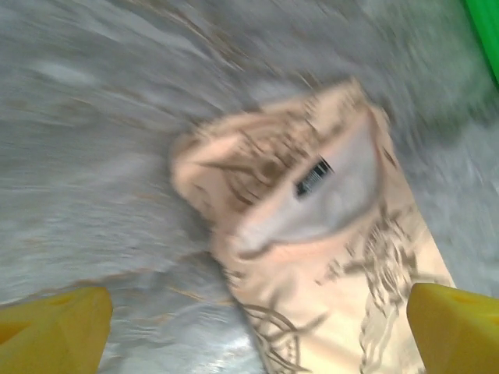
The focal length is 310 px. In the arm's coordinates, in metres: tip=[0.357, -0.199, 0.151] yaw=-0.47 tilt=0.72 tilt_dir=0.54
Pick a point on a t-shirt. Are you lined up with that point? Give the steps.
T-shirt: pixel (336, 249)
Spot straight below the gripper: (175, 263)
Offset right in the picture ≈ 0.115 m
Offset up in the picture ≈ 0.008 m
Picture right, in the arm's axes = (cos(yaw), sin(yaw)) = (cos(-0.47), sin(-0.47)) = (0.892, -0.453)
Picture up, in the arm's axes = (-sin(yaw), cos(yaw)) = (0.453, 0.892)
Move = offset right · picture right + offset up · picture up = 0.115 · (0.892, -0.453) + 0.008 · (0.453, 0.892) = (0.106, -0.045) m
Goal = tip + move = (0.357, -0.199) + (0.106, -0.045) = (0.463, -0.244) m
Length of the move = √(0.106² + (-0.045)²) = 0.115 m
Lined up (within 0.02 m)? 0.115 ≥ 0.02, so no
